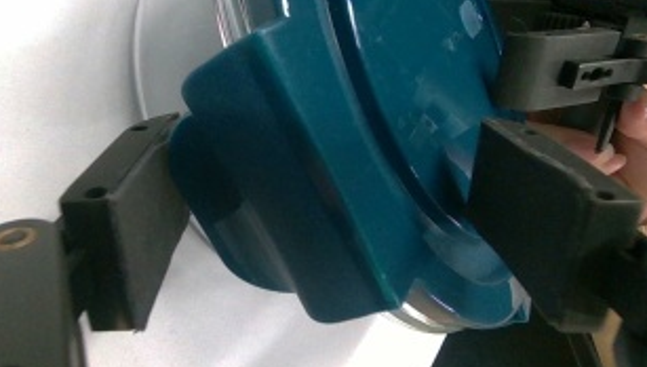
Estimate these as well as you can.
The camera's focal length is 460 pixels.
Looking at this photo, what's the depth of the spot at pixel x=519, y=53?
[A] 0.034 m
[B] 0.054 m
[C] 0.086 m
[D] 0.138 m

D

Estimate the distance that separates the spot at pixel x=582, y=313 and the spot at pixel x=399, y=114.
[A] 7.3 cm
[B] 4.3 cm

B

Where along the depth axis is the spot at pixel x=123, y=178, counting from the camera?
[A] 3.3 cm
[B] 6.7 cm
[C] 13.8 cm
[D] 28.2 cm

B

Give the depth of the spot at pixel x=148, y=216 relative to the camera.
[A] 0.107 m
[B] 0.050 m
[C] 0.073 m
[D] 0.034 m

C

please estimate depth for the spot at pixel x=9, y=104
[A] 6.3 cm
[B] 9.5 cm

B

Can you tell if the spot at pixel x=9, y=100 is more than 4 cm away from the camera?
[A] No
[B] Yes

B

